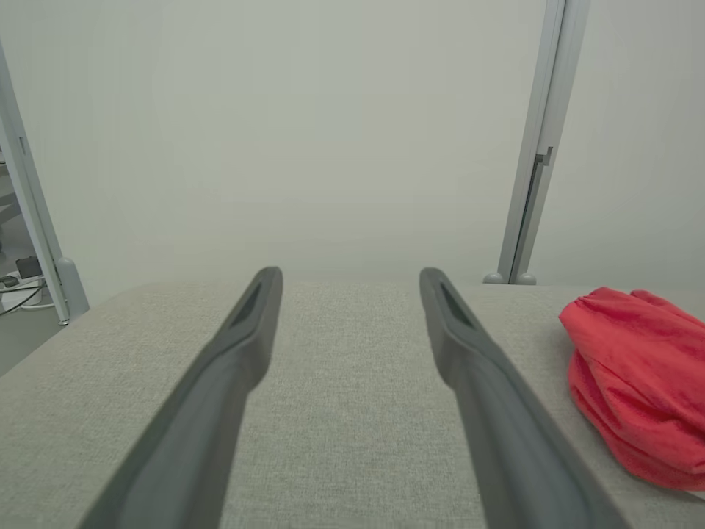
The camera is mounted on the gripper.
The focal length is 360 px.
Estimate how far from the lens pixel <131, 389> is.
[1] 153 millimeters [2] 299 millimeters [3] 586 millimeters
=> [2]
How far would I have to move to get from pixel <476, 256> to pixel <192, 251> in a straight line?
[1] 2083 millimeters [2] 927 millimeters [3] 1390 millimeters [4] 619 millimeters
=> [4]
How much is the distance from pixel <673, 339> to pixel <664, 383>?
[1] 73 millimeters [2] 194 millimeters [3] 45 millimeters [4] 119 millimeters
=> [3]
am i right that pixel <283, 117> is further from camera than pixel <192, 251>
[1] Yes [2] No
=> [2]
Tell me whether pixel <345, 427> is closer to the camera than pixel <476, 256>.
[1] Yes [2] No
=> [1]
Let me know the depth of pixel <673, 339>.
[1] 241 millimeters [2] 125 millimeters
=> [1]
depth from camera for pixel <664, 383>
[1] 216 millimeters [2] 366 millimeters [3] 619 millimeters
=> [1]
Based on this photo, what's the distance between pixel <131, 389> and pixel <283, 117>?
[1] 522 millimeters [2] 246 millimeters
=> [1]
